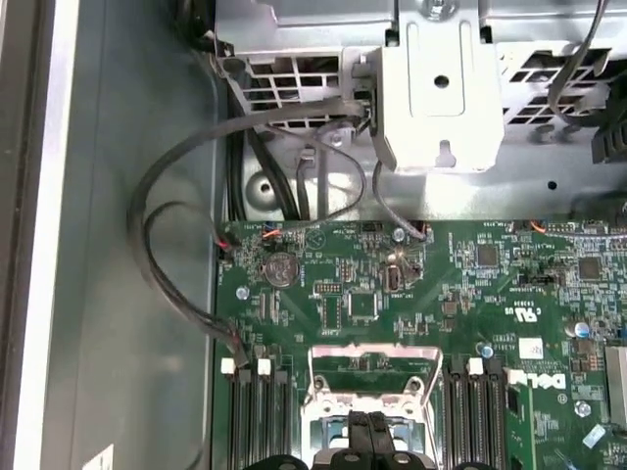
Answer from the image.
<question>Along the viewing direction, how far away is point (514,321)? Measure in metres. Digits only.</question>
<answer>0.224</answer>
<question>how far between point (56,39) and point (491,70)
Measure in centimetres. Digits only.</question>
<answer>15.3</answer>
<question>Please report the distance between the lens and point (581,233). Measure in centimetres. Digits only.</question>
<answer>22.8</answer>
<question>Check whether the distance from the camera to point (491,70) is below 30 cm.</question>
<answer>Yes.</answer>
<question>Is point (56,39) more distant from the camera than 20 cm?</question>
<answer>No.</answer>
